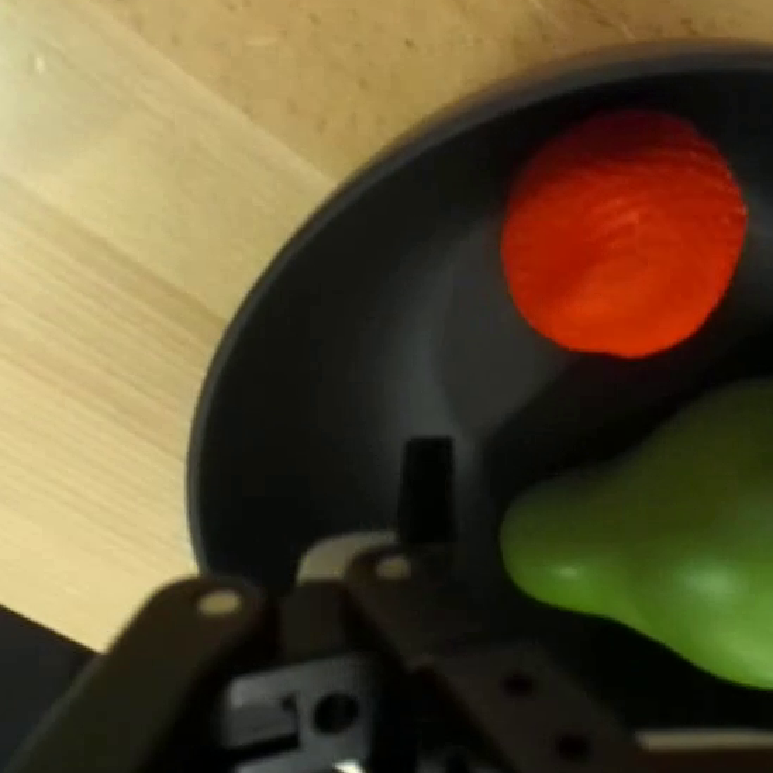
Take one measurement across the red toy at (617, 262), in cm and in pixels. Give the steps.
True size ≈ 4.1 cm
Endpoints: (600, 354), (647, 110)
Size in the image = √((647 − 600)² + (354 − 110)²) = 248 px
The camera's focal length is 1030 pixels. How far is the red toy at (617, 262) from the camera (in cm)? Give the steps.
Depth = focal length × true size / size in the image = 1030 × 4.1 / 248 = 17.0 cm
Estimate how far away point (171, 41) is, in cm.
19.9
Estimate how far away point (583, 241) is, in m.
0.17
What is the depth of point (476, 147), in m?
0.18
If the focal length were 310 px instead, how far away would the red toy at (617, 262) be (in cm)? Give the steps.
Depth = focal length × true size / size in the image = 310 × 4.1 / 248 = 5.1 cm
